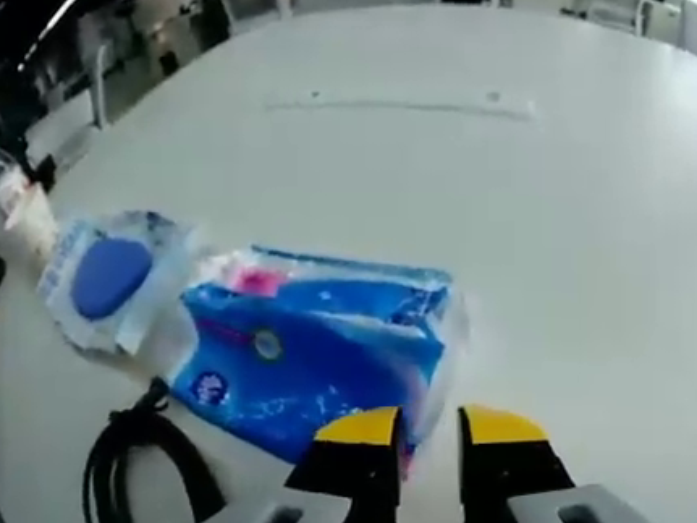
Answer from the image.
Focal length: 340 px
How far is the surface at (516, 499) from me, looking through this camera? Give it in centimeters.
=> 5.2 cm from the camera.
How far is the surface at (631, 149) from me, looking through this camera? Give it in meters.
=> It's about 0.251 m away.
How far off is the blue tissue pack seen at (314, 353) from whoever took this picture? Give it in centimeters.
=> About 16.9 cm.
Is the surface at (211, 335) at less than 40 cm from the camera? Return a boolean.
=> True
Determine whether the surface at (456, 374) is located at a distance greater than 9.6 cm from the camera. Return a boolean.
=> True
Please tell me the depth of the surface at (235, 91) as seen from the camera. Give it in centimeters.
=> Around 50.8 cm.
